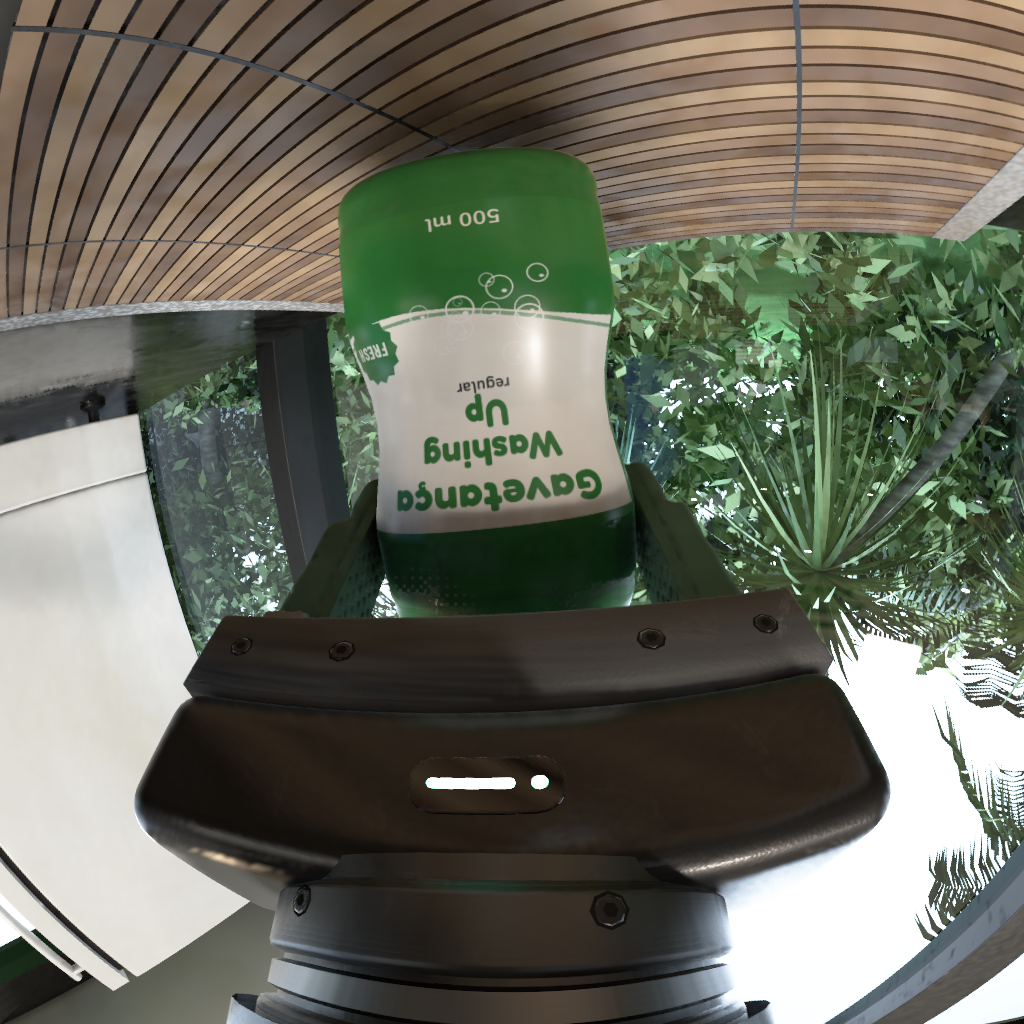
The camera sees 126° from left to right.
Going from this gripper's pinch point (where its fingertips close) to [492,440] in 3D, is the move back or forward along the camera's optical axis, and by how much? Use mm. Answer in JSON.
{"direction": "back", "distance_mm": 50}

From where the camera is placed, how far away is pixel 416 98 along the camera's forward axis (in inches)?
3.34

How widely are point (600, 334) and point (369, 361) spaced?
0.200 ft

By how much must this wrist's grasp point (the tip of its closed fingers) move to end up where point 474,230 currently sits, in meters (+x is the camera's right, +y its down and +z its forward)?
(-0.008, -0.062, -0.065)

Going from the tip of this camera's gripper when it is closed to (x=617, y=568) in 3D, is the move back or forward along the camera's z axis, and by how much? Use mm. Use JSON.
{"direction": "back", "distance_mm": 38}

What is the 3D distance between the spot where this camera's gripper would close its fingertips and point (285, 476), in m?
0.453

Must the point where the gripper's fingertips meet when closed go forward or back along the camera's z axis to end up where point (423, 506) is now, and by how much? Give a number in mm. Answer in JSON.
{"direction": "back", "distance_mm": 45}

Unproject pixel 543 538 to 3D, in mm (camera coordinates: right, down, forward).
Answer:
(8, 7, 118)

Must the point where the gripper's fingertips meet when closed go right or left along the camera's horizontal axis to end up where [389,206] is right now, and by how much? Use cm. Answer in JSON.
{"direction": "left", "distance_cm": 3.0}

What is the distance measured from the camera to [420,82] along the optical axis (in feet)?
0.256

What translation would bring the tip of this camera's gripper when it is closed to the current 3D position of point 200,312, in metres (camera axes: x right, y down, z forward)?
(-0.205, -0.126, 0.077)

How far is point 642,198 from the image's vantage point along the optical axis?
0.162 m

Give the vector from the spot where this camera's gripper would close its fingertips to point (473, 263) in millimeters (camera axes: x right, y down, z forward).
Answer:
(-8, -54, -63)

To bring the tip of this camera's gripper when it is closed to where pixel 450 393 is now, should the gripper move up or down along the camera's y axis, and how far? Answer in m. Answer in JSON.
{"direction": "up", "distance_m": 0.023}

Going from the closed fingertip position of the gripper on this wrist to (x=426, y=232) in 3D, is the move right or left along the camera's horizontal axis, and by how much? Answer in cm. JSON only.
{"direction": "left", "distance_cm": 1.9}

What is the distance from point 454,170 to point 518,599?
11.4 centimetres

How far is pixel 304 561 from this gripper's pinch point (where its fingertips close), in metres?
0.466

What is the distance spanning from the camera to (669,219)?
0.610ft

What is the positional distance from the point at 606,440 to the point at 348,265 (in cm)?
8.5

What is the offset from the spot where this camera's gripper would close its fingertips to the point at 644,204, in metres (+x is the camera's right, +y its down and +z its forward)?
(0.060, -0.130, 0.005)
